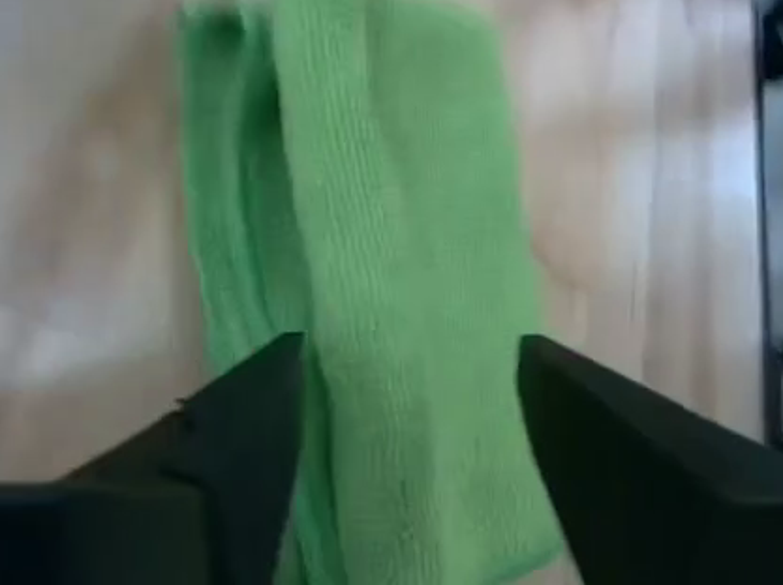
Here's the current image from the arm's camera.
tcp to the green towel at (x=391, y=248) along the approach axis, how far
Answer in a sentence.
The green towel at (x=391, y=248) is 19 mm ahead.

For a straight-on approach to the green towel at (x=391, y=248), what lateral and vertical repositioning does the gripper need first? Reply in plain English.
3 mm left and 14 mm up to line up with the green towel at (x=391, y=248).

